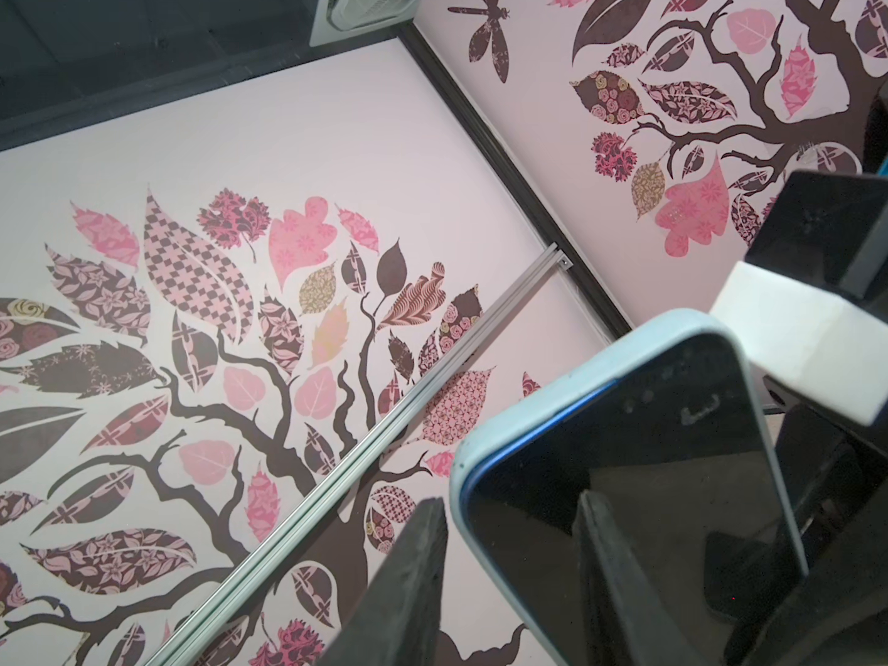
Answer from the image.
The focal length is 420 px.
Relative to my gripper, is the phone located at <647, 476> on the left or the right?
Confirmed: right.

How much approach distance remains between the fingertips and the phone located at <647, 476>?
Looks like 0.3 in.

